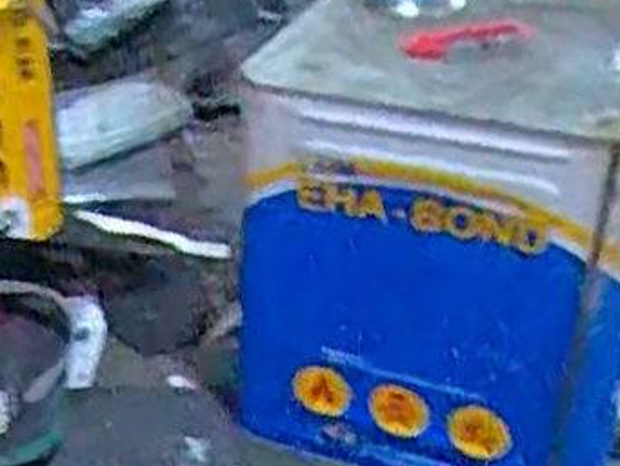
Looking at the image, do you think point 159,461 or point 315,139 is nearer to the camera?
point 315,139

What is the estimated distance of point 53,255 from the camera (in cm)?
88.2

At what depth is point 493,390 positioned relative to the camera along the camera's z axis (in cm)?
73.8

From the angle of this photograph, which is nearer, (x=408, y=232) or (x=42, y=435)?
(x=408, y=232)

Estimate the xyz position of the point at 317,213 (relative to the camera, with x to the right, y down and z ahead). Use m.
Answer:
(0.003, -0.011, 0.722)

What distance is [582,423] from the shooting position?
72.8cm

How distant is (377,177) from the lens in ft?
2.265

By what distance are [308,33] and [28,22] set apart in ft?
0.845

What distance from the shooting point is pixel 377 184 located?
694 mm

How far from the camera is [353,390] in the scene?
2.494ft

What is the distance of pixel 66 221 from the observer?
1008mm

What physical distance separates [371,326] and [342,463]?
0.314ft

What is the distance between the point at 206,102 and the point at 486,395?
1.807ft

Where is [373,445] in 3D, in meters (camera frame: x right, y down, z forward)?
(0.039, 0.133, 0.766)

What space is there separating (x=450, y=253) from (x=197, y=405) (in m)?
0.220

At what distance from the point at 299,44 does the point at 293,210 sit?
97 millimetres

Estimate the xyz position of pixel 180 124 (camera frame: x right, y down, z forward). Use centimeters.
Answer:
(-12.8, -10.8, 119.6)

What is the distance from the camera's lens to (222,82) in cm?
120.9

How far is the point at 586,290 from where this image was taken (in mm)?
683

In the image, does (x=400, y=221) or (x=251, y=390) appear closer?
(x=400, y=221)

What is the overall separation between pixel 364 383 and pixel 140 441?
0.501 ft
